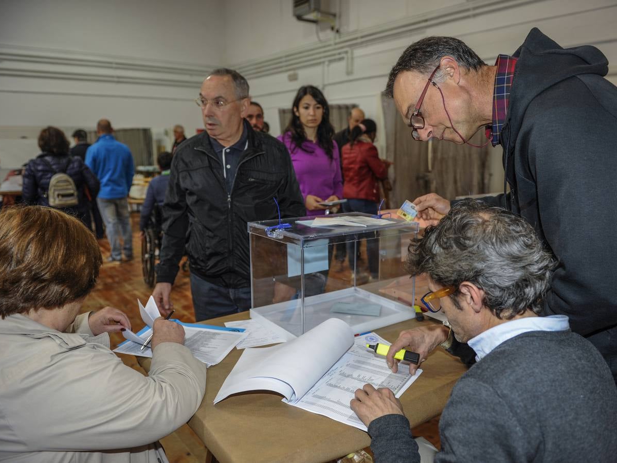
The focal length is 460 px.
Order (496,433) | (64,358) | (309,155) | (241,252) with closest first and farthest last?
(496,433) < (64,358) < (241,252) < (309,155)

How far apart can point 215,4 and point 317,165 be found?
8.90 m

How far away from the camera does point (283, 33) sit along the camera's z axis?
909cm

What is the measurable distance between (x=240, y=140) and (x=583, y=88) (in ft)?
5.39

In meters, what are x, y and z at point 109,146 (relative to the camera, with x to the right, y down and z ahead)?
(-2.71, -1.16, 6.34)

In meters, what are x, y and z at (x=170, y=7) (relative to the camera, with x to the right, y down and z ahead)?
(-3.03, -4.92, 10.16)

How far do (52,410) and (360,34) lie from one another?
7.27 m

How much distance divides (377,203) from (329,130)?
5.37 feet

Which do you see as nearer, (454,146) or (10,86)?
(454,146)

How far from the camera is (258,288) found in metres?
1.89

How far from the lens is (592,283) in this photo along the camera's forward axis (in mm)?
932

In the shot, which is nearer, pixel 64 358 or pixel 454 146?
pixel 64 358

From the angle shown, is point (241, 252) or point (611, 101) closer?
point (611, 101)

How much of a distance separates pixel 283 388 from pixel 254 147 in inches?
55.8

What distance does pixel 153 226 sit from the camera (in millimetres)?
5280

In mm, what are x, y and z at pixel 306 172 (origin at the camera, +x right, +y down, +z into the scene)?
(-17, -460, 3549)

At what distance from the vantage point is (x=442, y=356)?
144 centimetres

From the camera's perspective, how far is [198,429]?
1112 millimetres

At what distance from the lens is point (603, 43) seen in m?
4.31

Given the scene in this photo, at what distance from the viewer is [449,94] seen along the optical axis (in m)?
1.27

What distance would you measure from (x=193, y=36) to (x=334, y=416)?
36.0ft

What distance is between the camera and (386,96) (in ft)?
4.84

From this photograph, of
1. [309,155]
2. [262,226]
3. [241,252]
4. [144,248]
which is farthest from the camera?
[144,248]
